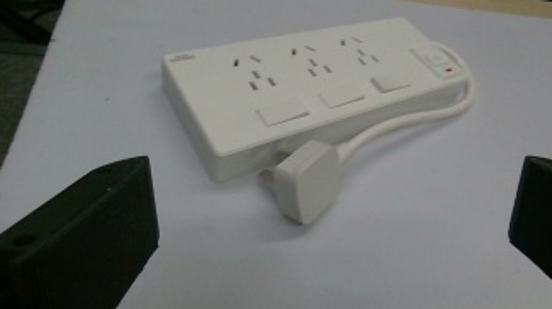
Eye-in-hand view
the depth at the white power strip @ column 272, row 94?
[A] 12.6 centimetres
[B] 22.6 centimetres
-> B
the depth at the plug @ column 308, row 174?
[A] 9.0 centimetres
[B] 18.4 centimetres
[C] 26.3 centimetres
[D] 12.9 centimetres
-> B
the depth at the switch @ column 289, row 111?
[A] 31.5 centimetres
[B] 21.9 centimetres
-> B
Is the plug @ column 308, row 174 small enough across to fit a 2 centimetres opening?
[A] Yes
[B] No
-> B
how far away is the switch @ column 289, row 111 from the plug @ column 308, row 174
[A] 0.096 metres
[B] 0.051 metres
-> B
